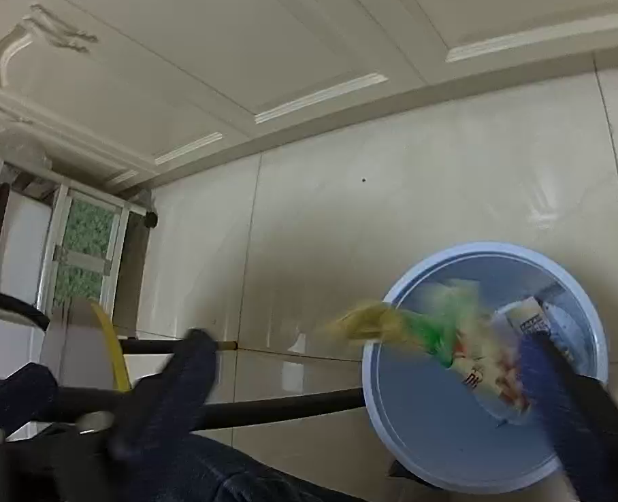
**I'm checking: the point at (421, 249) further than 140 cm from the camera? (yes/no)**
no

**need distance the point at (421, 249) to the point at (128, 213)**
93.9 cm

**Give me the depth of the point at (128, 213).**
124.5 cm

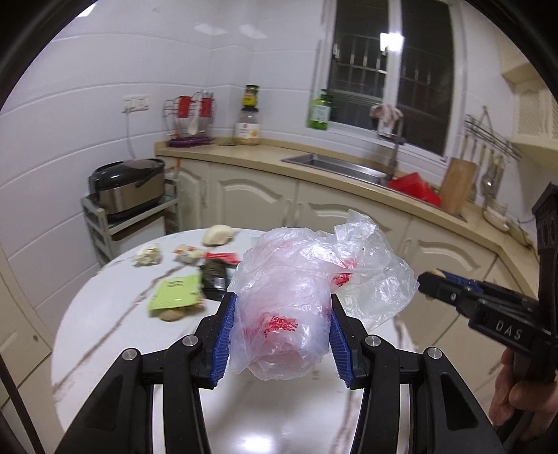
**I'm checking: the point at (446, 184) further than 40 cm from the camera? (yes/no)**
yes

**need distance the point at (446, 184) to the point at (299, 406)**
103.2 cm

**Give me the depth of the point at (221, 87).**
113.4 cm

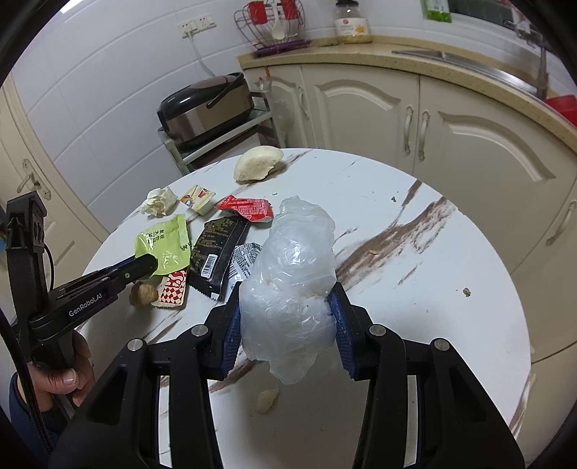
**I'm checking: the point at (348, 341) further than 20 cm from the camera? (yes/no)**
no

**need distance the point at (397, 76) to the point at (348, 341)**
56.4 cm

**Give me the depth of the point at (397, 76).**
38.2 cm

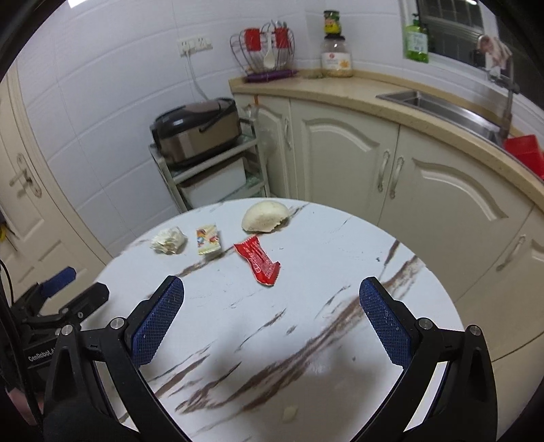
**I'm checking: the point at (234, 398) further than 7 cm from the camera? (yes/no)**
yes

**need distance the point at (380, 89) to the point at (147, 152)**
103.2 cm

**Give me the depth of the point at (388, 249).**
24.4 cm

